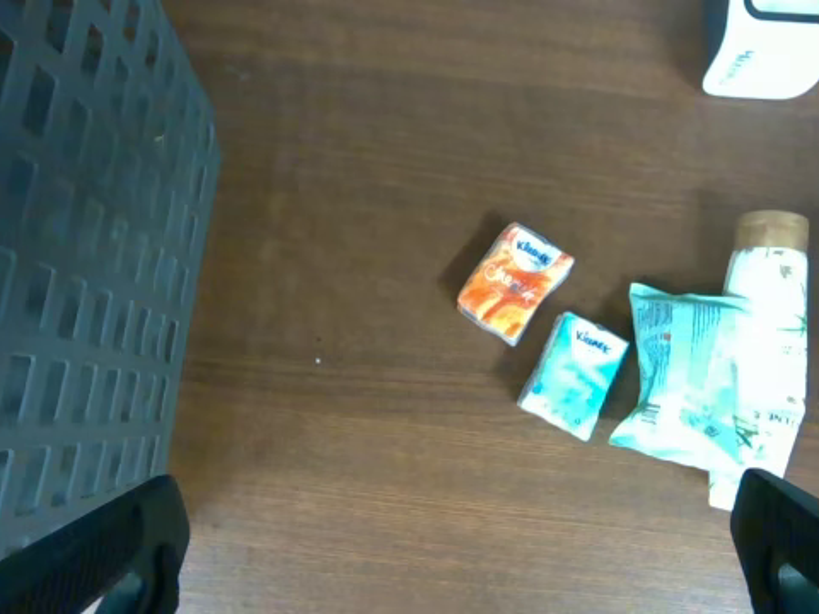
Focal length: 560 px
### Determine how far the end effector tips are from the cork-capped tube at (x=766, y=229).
0.375 m

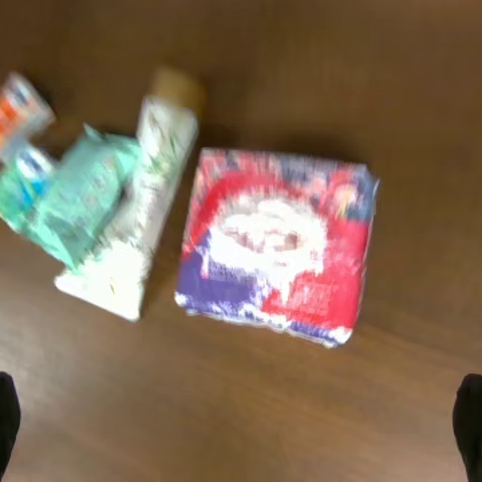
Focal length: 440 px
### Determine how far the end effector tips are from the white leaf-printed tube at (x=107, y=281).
0.294 m

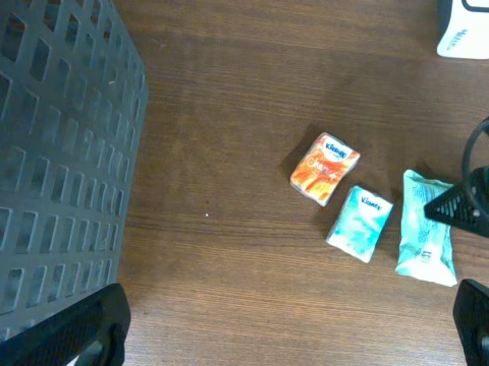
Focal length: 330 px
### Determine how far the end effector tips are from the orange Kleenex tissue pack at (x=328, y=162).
0.312 m

